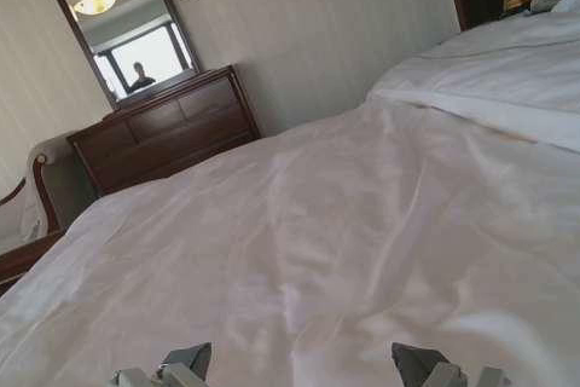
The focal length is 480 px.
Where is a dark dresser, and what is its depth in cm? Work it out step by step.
Position in the image: (202, 117)
Opposite edges: (85, 166), (245, 99)
Size in pixels = √((245 − 85)² + (166 − 99)²) = 173 px
Actual size ≈ 113.6 cm
Distance from the camera = focal length × actual size / size in pixels = 480 × 113.6 / 173 = 315.2 cm
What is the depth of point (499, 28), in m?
1.306
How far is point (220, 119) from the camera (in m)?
3.015
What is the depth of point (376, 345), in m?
0.394
